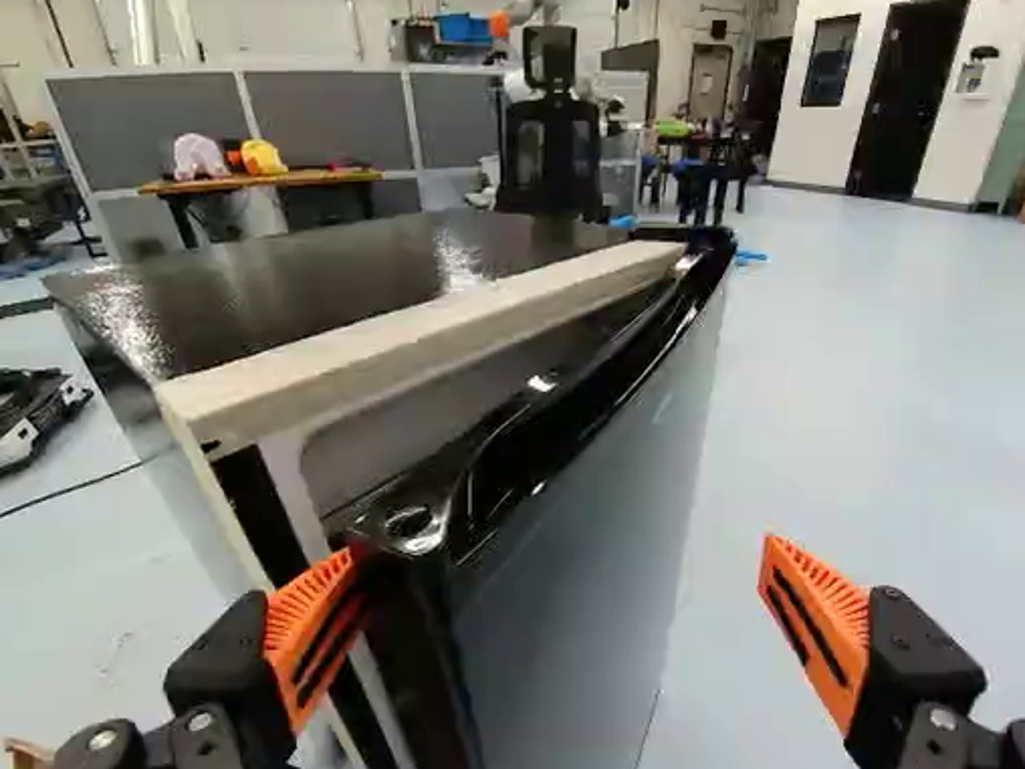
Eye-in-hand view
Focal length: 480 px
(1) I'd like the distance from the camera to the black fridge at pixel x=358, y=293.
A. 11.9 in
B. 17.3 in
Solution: A
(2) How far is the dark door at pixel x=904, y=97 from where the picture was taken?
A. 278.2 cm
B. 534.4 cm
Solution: B
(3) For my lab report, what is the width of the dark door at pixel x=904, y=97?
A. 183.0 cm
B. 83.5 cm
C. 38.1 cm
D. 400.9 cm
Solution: B
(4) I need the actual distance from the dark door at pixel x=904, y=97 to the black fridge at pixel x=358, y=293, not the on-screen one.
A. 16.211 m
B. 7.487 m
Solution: B
